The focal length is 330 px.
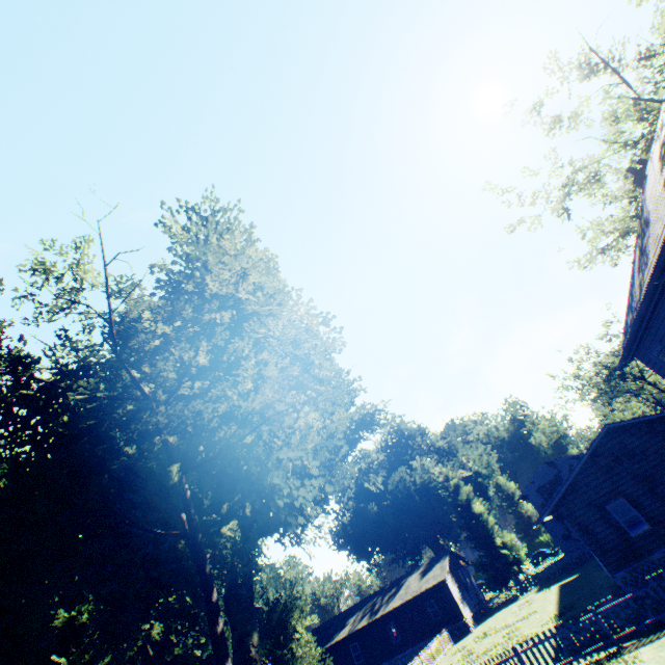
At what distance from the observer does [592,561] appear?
31.6 metres

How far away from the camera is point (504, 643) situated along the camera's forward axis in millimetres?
21609

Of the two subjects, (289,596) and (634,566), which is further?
(289,596)

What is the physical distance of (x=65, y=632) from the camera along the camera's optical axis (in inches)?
1479

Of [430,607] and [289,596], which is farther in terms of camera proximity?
[430,607]

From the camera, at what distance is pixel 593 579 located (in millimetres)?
24812

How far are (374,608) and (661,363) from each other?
133 ft

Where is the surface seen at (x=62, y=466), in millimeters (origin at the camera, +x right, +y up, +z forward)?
(-10016, -4960, 12352)

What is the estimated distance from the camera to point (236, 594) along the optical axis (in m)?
23.9

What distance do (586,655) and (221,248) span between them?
73.3 feet

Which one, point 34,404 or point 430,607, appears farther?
point 430,607

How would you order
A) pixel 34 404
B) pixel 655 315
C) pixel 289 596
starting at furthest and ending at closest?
pixel 289 596, pixel 34 404, pixel 655 315

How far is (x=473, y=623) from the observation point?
35188 mm

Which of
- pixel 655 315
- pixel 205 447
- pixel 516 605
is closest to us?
pixel 655 315

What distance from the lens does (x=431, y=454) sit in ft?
203

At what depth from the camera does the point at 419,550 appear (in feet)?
153

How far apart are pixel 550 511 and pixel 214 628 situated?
18.6 m

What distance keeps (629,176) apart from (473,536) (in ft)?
133

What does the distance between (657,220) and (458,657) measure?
32.1 m

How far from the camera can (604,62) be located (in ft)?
52.6

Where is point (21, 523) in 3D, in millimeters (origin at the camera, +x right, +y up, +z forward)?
(-11568, -7087, 12359)

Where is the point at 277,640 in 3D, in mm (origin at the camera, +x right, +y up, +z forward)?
(-3217, -18169, 19609)

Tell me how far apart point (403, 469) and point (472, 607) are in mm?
19131
